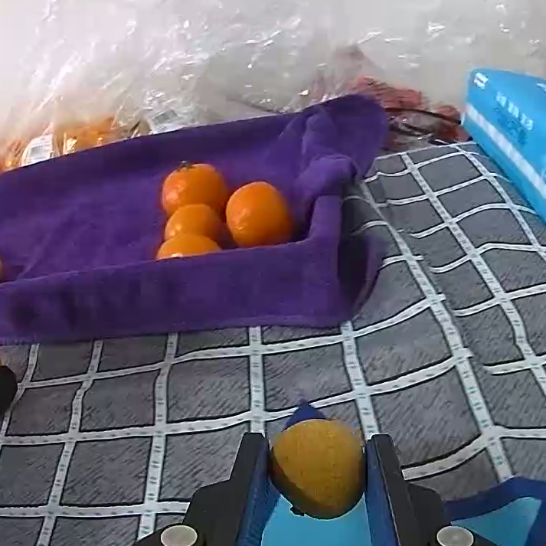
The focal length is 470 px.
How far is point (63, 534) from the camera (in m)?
0.145
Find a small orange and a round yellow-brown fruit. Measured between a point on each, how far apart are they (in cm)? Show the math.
Small orange: pixel (259, 216), depth ~ 23.6 cm
Round yellow-brown fruit: pixel (318, 455), depth ~ 11.0 cm
Offset in the image plane ~ 9.3 cm
Depth offset = 23.6 - 11.0 = 12.6 cm
Straight-line distance = sqrt(offset in the image plane**2 + depth offset**2) = sqrt(9.3**2 + 12.6**2) = 15.7 cm
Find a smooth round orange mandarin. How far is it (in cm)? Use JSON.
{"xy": [191, 244], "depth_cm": 23.1}
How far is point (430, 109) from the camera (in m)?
0.387
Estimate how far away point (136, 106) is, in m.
0.390
